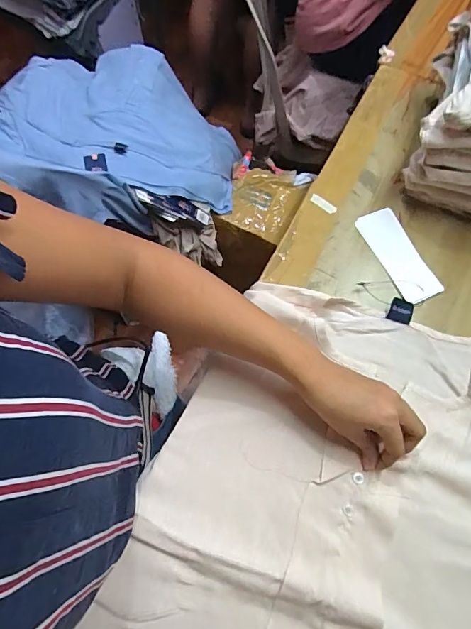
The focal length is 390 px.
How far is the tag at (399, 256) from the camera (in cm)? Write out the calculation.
Opposite edges: (369, 213), (428, 299)
Real size ≈ 12.0 cm
Apparent size = √((428 - 369)² + (299 - 213)²) = 104 px
Depth = focal length × real size / apparent size = 390 × 12.0 / 104 = 45.0 cm
